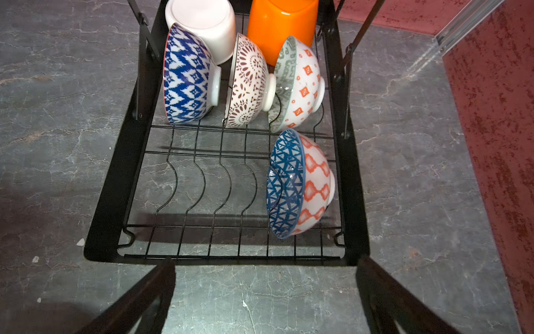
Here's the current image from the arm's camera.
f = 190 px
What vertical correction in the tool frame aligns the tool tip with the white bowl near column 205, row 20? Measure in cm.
Up by 13.7 centimeters.
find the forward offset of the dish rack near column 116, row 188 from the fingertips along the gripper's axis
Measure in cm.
11.1 centimeters.
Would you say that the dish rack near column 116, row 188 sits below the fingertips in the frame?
No.
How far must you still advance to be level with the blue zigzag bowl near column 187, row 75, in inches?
6.4 inches.
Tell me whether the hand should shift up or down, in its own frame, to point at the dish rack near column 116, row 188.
Down.
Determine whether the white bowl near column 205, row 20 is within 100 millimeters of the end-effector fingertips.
No.
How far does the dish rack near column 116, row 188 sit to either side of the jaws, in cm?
Left by 15.8 centimeters.
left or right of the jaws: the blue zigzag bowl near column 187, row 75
Left.
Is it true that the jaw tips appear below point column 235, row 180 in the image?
Yes.
